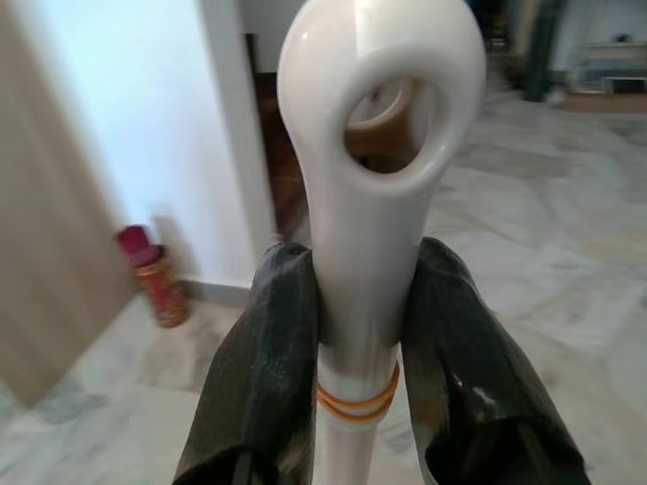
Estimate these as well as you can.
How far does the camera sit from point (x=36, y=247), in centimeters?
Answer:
It's 91.3 centimeters away.
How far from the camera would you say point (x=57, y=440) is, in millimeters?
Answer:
I'd say 891 millimeters.
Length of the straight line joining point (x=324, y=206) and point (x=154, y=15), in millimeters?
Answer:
Roughly 889 millimeters.
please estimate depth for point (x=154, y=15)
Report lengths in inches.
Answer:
About 30.7 inches.
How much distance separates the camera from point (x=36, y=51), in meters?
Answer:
About 0.862 meters.
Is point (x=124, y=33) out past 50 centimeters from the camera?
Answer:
Yes.
